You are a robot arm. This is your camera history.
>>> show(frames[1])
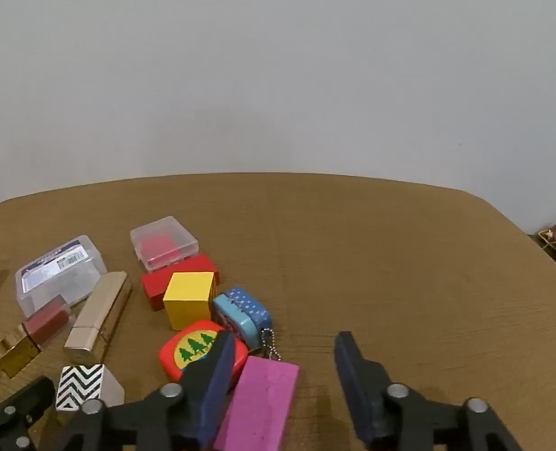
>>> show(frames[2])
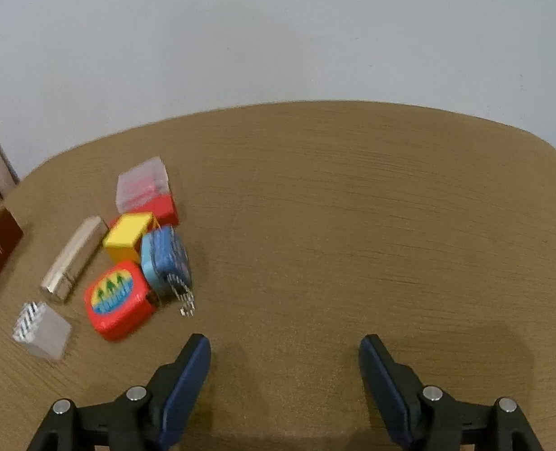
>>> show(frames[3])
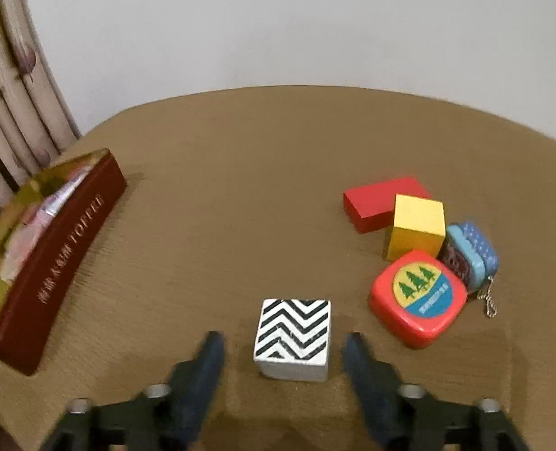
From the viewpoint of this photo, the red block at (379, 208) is seven inches away.
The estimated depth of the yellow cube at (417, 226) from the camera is five inches.
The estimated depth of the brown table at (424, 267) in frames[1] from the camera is ten inches.
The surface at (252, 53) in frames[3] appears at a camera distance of nineteen inches.
